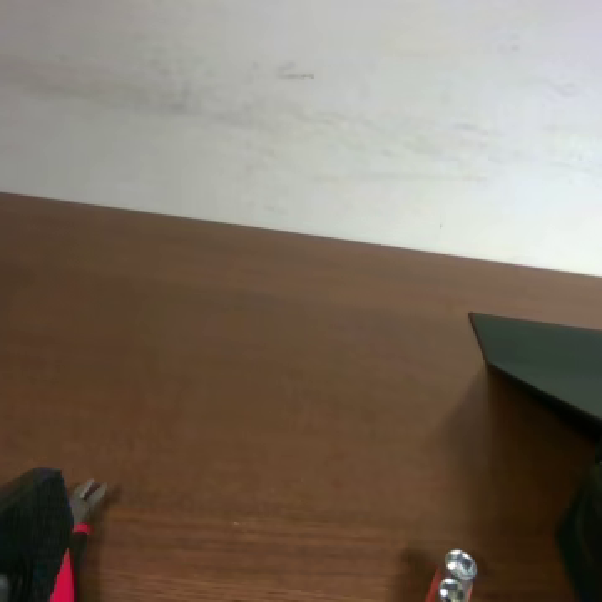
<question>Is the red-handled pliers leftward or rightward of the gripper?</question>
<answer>Left</answer>
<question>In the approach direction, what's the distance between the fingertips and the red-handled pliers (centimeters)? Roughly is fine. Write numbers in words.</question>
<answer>Thirteen centimetres</answer>
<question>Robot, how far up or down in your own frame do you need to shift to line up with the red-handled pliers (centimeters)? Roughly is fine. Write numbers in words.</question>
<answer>Down: fourteen centimetres</answer>
